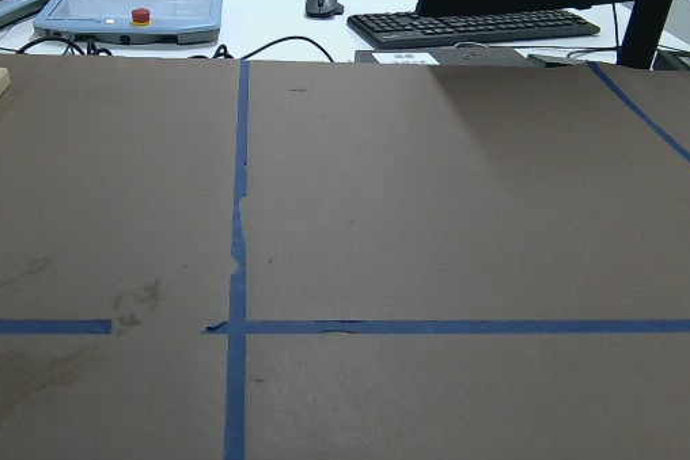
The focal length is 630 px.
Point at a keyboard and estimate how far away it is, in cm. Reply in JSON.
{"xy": [385, 29], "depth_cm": 106.9}
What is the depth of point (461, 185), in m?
0.502
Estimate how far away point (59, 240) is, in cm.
41.9
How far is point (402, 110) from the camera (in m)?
0.611
